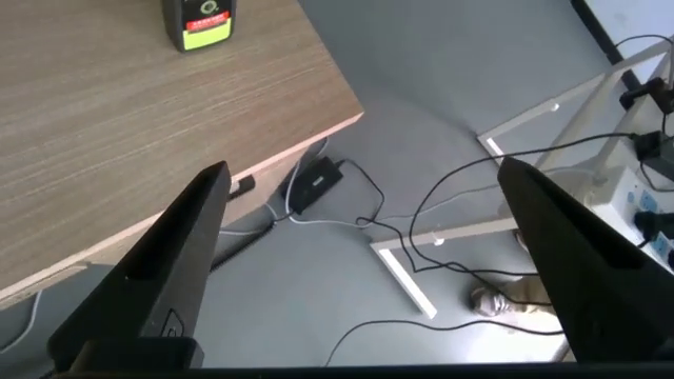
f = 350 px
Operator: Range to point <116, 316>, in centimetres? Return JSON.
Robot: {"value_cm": 6.6}
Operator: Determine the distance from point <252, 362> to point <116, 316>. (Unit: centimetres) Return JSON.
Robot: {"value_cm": 99.3}
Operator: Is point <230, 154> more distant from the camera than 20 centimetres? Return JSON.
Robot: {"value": true}
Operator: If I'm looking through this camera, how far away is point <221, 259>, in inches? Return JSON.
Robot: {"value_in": 37.8}
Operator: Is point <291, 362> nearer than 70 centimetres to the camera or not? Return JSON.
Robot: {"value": false}
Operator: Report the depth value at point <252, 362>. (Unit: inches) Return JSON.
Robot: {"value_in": 36.7}
